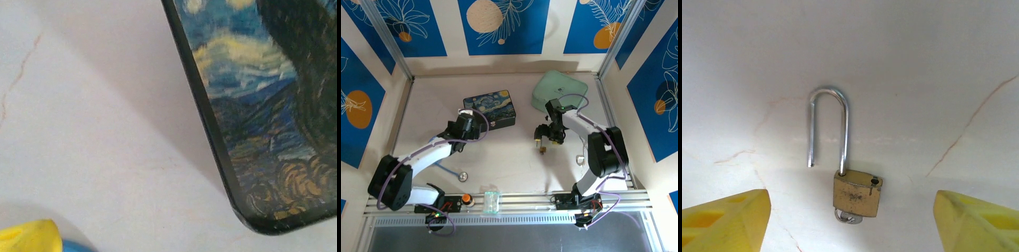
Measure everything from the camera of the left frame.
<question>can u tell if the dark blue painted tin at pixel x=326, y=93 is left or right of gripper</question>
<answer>right</answer>
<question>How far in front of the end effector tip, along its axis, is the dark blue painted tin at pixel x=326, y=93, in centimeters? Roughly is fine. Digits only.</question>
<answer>4</answer>
